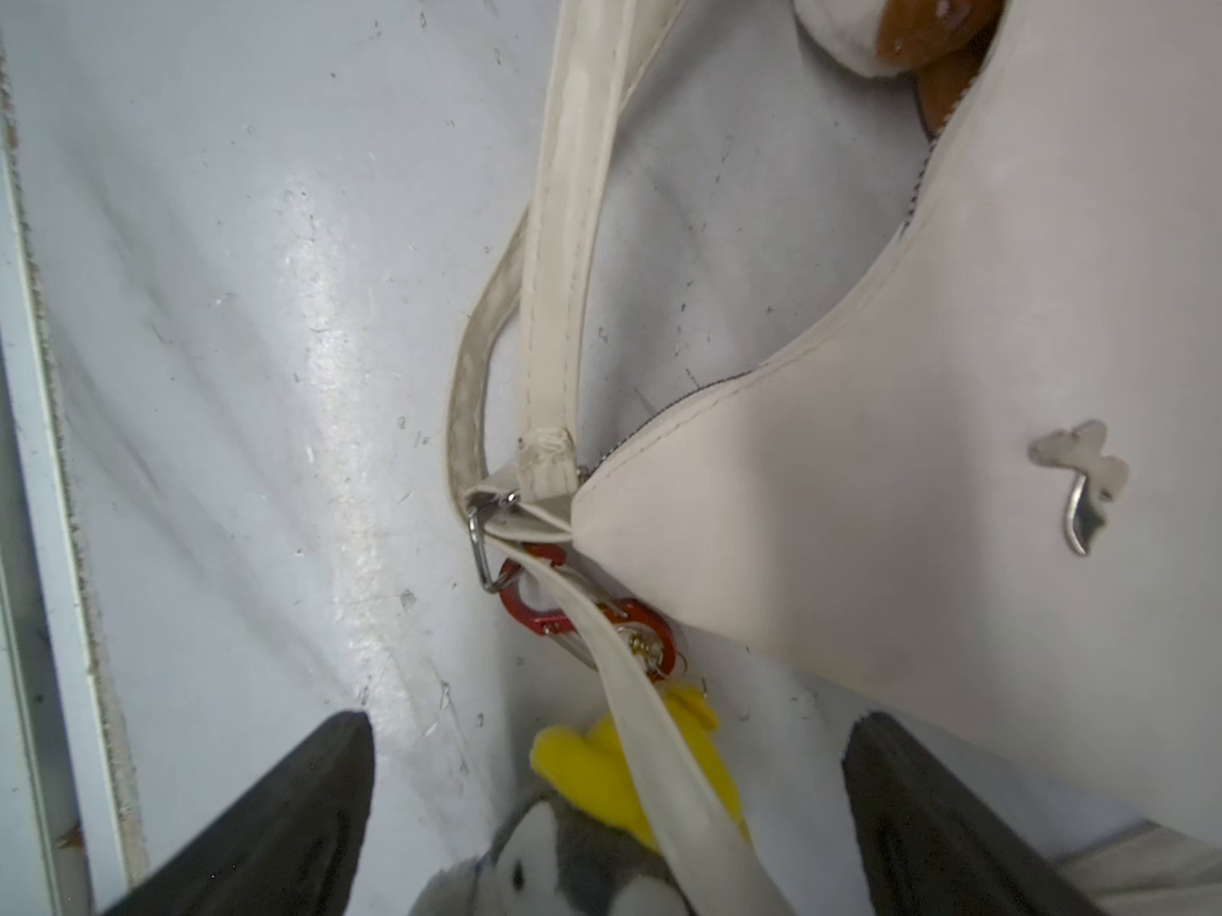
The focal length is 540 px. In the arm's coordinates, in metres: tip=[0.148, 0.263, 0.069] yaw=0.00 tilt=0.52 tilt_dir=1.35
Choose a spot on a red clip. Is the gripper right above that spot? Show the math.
Red clip: at (529, 604)
Going straight down, the gripper lands at: (590, 641)
Offset right in the picture ≈ -0.017 m
Offset up in the picture ≈ 0.009 m
Picture right, in the arm's axes = (cos(yaw), sin(yaw)) = (cos(0.00), sin(0.00)) = (1.000, 0.000)
Picture up, in the arm's axes = (-sin(yaw), cos(yaw)) = (0.000, 1.000)
Move = offset right × picture right + offset up × picture up = -0.017 × (1.000, 0.000) + 0.009 × (0.000, 1.000) = (-0.017, 0.009) m
New position = tip + move = (0.148, 0.263) + (-0.017, 0.009) = (0.131, 0.272) m
Distance to move = √((-0.017)² + 0.009²) = 0.019 m
Lined up (within 0.02 m)? 0.019 < 0.02, so yes
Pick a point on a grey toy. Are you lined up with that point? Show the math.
Grey toy: at (569, 869)
Going straight down, the gripper lands at: (590, 641)
Offset right in the picture ≈ -0.007 m
Offset up in the picture ≈ -0.024 m
Picture right, in the arm's axes = (cos(yaw), sin(yaw)) = (cos(0.00), sin(0.00)) = (1.000, 0.000)
Picture up, in the arm's axes = (-sin(yaw), cos(yaw)) = (0.000, 1.000)
Move = offset right × picture right + offset up × picture up = -0.007 × (1.000, 0.000) + (-0.024) × (0.000, 1.000) = (-0.007, -0.024) m
New position = tip + move = (0.148, 0.263) + (-0.007, -0.024) = (0.141, 0.239) m
Distance to move = √((-0.007)² + (-0.024)²) = 0.025 m
Lined up (within 0.02 m)? 0.025 ≥ 0.02, so no
